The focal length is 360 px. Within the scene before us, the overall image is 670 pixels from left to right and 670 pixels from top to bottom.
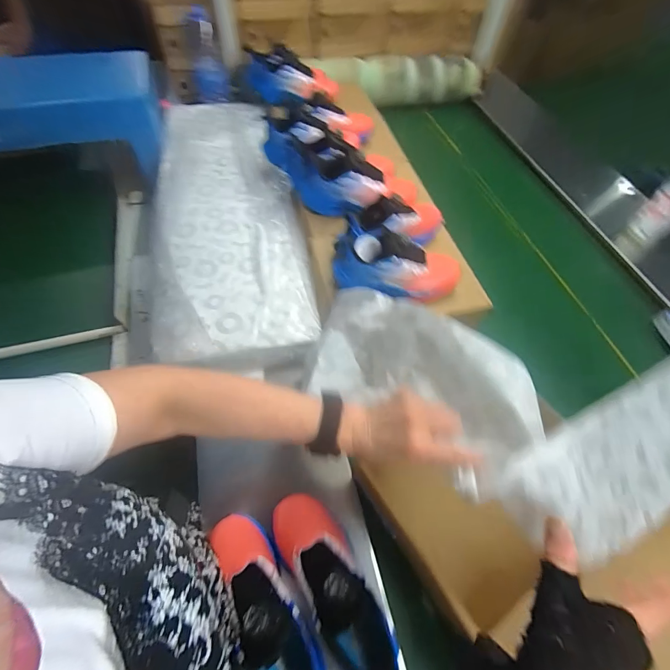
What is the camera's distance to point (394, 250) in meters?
0.620

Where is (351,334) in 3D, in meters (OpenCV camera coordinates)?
(0.026, -0.001, 0.559)

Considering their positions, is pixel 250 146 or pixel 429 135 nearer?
pixel 250 146

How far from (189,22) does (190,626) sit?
138.4cm

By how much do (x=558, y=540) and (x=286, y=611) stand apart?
11.74 inches

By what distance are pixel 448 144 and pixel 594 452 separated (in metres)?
1.022

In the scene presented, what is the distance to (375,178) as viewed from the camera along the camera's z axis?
74.0cm

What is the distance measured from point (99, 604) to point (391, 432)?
0.809ft

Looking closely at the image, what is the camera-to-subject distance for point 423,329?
467 mm

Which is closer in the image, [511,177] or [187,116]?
[187,116]

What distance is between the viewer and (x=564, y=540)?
257 mm

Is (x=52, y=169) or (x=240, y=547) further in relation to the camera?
(x=52, y=169)

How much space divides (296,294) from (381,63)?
0.990m

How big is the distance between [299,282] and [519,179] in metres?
0.910

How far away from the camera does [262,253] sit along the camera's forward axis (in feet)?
2.401

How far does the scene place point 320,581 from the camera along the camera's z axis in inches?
16.72

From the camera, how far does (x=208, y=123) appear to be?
1.020 meters

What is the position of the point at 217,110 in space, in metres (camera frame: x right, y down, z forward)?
(-0.351, -0.668, 1.058)

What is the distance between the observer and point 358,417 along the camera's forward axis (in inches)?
14.58

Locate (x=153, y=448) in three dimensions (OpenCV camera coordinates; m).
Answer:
(-0.288, 0.180, 0.563)

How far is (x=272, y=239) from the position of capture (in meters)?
0.761

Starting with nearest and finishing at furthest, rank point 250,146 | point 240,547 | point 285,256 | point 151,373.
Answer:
1. point 151,373
2. point 240,547
3. point 285,256
4. point 250,146

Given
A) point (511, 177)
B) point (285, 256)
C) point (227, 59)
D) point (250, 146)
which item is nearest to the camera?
point (285, 256)
